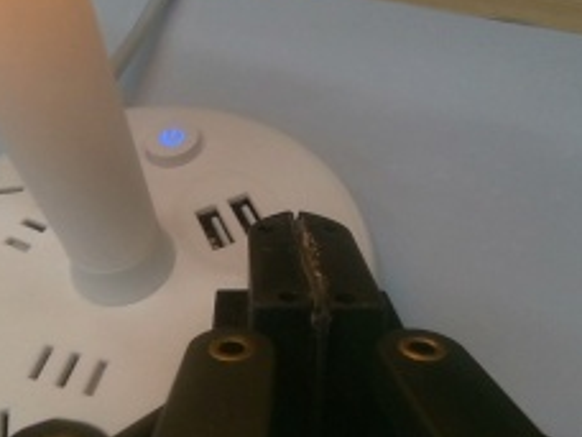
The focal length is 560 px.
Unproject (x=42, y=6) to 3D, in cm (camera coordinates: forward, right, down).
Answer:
(7.0, -3.2, -2.8)

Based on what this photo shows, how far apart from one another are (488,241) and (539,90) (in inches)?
3.01

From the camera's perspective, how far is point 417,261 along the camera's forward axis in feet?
0.534

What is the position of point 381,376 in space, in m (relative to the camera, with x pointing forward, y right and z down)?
(0.070, 0.011, 0.020)

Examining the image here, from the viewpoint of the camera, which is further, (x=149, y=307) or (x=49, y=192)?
(x=149, y=307)

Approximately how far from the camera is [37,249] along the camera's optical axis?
12.8 cm

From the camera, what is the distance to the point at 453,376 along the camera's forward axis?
0.220 feet

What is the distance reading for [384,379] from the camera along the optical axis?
0.069 meters

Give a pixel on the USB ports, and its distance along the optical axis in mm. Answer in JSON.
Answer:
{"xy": [218, 228], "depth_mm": 132}

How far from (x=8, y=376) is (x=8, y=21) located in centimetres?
7.3

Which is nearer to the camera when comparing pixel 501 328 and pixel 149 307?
pixel 149 307

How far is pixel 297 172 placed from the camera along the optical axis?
0.145 m

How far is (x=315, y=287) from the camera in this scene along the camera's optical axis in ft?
0.267

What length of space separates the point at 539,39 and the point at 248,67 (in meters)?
0.117

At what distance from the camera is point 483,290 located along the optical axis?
157 mm

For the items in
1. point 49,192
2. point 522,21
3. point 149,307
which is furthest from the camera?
point 522,21

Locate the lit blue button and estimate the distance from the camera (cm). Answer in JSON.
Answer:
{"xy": [172, 141], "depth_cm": 14.8}

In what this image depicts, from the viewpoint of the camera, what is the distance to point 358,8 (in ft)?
0.816

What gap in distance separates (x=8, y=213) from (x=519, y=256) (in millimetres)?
140
